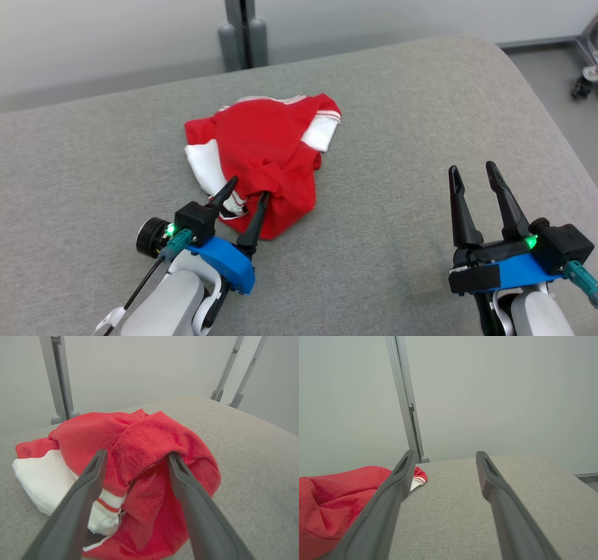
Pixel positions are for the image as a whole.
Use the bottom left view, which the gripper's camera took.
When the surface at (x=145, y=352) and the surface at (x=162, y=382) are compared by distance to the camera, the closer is the surface at (x=145, y=352).
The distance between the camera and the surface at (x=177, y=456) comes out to 99 millimetres.
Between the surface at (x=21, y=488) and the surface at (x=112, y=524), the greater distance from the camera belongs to the surface at (x=21, y=488).
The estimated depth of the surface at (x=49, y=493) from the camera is 130 millimetres.
